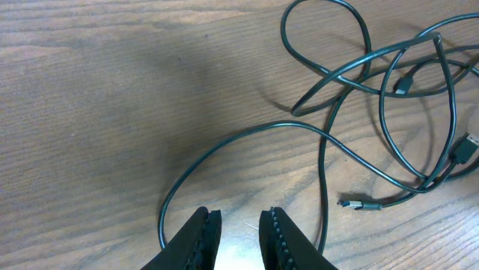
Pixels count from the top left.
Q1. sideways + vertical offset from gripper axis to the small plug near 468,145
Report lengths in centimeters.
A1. right: 24, down: 5

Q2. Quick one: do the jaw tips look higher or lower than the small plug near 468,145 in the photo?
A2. lower

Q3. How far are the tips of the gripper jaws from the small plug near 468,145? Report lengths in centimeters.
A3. 29

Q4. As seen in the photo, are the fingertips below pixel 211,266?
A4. no

